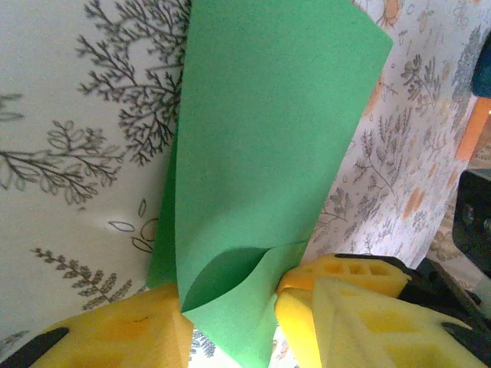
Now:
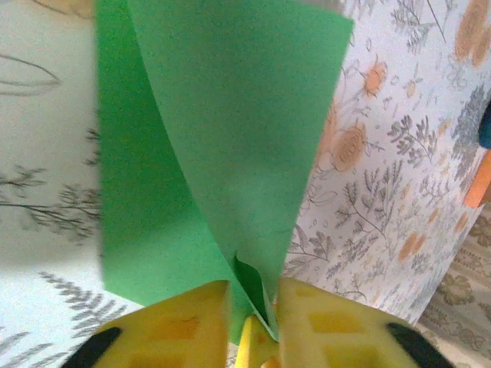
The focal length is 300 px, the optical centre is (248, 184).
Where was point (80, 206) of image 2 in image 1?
[78, 153]
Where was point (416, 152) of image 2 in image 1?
[423, 98]
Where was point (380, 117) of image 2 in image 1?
[395, 54]
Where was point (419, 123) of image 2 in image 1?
[427, 64]
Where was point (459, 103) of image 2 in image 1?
[460, 45]
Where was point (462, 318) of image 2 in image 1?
[454, 271]
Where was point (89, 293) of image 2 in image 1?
[99, 275]
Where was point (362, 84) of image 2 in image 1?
[382, 10]
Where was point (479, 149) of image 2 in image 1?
[471, 98]
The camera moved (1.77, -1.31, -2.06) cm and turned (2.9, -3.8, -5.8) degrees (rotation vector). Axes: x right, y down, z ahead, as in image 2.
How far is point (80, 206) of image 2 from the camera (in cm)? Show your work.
Match in image 1: (78, 153)
Lens distortion: small
Without the rotation = (78, 153) rotated by (-2.9, 3.8, 5.8) degrees = (107, 154)
Disparity in y = 154 - 206 = -52 px
Pixels from centre = 154 - 184 = -30 px
Depth = (focal length · move down - pixels from centre · move ahead) / disparity = (300 · (-1.31) - (-30) · (-2.06)) / (-52) = (-393 - 61.8) / (-52) = -454.8 / (-52) = 8.7 cm
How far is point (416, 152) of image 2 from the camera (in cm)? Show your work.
Match in image 1: (423, 98)
Lens distortion: small
Without the rotation = (423, 98) rotated by (-2.9, 3.8, 5.8) degrees = (456, 130)
Disparity in x = 456 - 416 = 40 px
Pixels from centre = 456 - 248 = 208 px
Depth = (focal length · move right - pixels from centre · move ahead) / disparity = (300 · 1.77 - 208 · (-2.06)) / 40 = (531 - (-428.48)) / 40 = 959.48 / 40 = 24.0 cm
